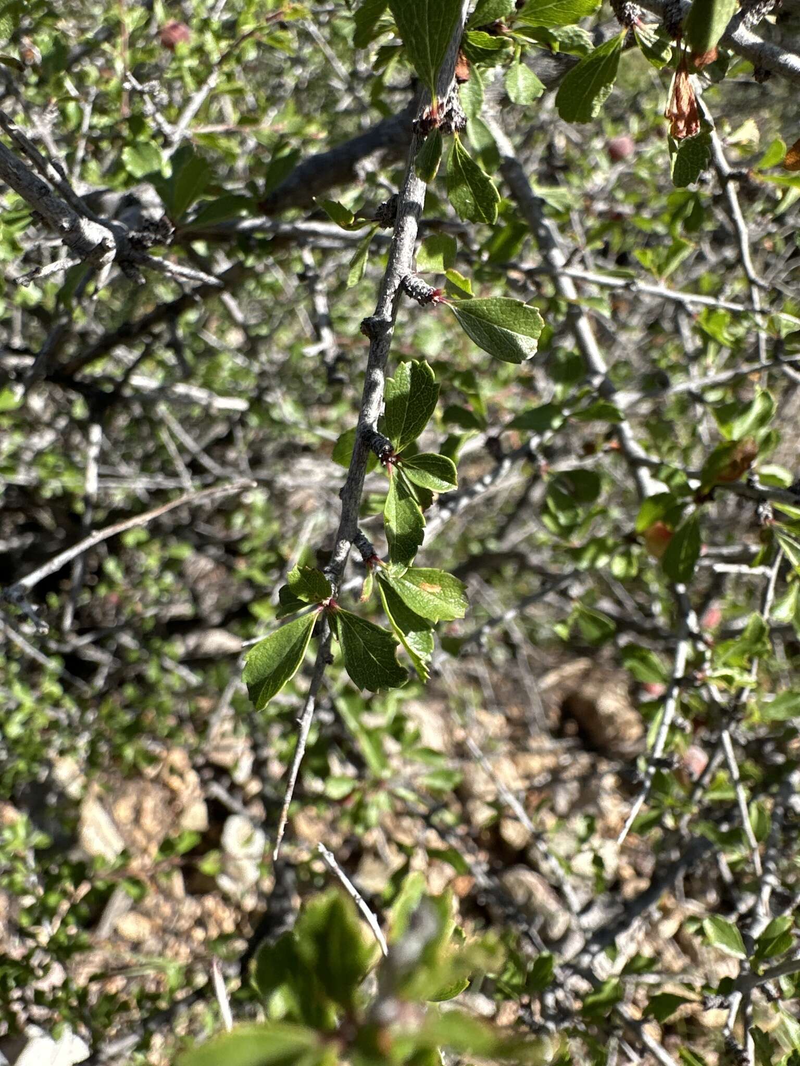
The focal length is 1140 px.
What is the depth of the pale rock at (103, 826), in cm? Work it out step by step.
Endpoints: (82, 801), (115, 859)
True span: about 2.5 cm
Apparent span = sqrt((115 - 82)^2 + (859 - 801)^2) = 67 px
Depth = focal length * true span / apparent span = 1140 * 2.5 / 67 = 42.5 cm
